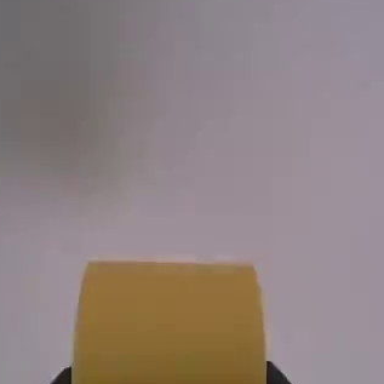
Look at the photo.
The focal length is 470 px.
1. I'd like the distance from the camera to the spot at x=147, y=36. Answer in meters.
0.154 meters
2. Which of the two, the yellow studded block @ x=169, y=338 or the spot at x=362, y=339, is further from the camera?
The spot at x=362, y=339
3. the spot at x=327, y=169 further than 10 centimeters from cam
Yes
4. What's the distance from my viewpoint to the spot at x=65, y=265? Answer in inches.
6.8 inches
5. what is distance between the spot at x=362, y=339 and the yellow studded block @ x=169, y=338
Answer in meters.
0.199 meters
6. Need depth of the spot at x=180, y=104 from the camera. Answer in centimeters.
16.6 centimeters
